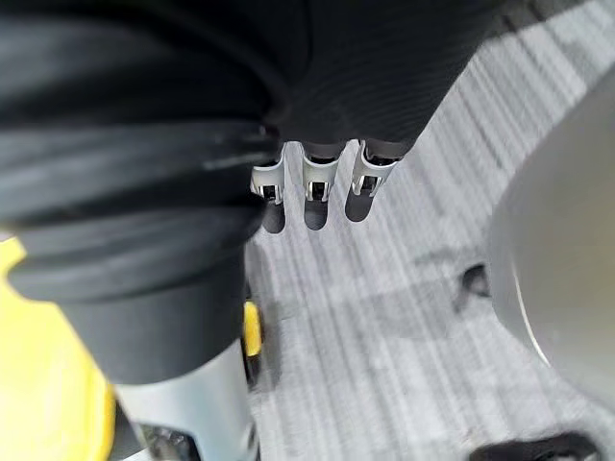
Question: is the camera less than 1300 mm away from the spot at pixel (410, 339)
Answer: Yep

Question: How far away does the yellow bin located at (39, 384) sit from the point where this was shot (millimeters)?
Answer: Approximately 313 mm

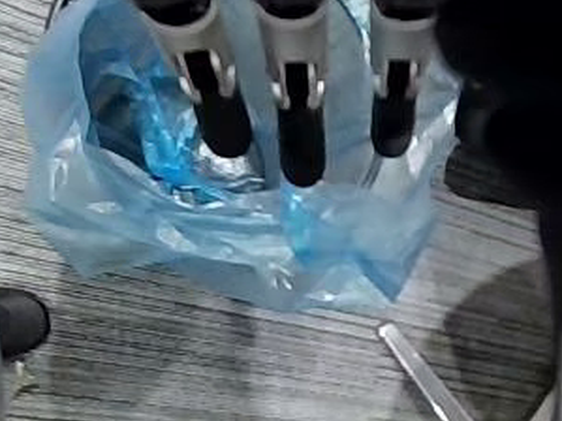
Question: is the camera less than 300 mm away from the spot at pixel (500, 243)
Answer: Nope

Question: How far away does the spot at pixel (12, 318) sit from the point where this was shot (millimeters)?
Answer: Approximately 524 mm

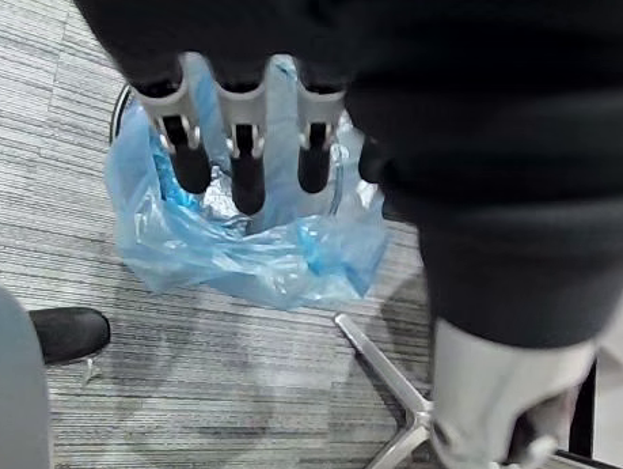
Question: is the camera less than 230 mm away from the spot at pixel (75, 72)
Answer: Nope

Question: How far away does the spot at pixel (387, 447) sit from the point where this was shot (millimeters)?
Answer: Approximately 656 mm

